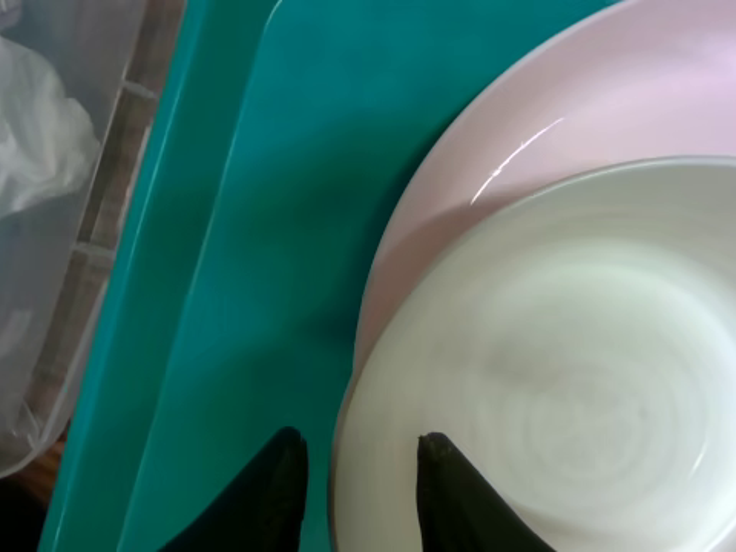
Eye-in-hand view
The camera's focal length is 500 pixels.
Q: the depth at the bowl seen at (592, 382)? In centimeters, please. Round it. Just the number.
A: 12
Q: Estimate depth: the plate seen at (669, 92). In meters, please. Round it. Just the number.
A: 0.12
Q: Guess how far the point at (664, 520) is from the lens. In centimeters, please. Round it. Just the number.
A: 12
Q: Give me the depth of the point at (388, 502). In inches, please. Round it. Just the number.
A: 4
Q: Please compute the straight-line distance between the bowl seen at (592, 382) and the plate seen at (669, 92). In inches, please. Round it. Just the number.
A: 3
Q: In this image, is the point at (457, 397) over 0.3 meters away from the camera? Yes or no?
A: No
